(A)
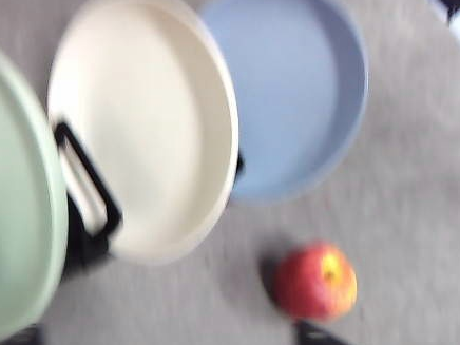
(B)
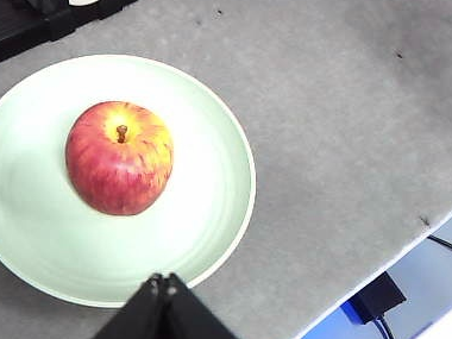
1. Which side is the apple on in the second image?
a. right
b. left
b. left
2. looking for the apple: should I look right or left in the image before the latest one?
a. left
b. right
b. right
